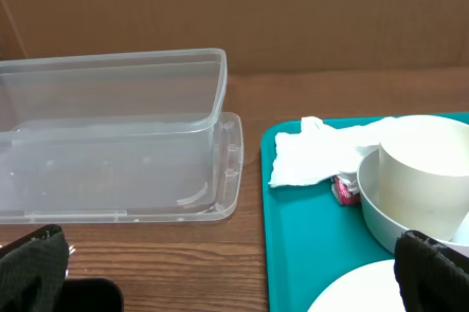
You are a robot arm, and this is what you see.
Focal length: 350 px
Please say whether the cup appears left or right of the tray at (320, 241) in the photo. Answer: Right
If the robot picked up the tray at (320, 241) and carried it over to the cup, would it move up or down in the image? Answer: Up
